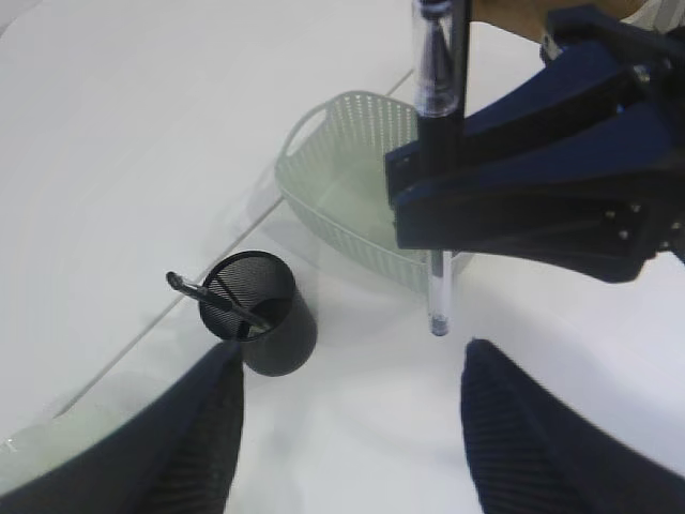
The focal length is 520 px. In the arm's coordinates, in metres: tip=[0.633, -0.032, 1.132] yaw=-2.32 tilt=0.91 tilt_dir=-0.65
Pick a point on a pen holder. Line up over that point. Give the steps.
Pen holder: pixel (262, 311)
Going straight down, the gripper lands at: (401, 504)
Offset right in the image ≈ -0.130 m
Offset up in the image ≈ 0.172 m
Image right, in the arm's axes = (cos(yaw), sin(yaw)) = (cos(-2.32), sin(-2.32)) = (-0.681, -0.732)
Image up, in the arm's axes = (-sin(yaw), cos(yaw)) = (0.732, -0.681)
Move = offset right × image right + offset up × image up = -0.130 × (-0.681, -0.732) + 0.172 × (0.732, -0.681) = (0.214, -0.022) m
Goal = tip + move = (0.633, -0.032) + (0.214, -0.022) = (0.847, -0.054) m
Length of the move = √(0.214² + (-0.022)²) = 0.215 m
Lined up to begin with (within 0.02 m)? 0.215 ≥ 0.02, so no
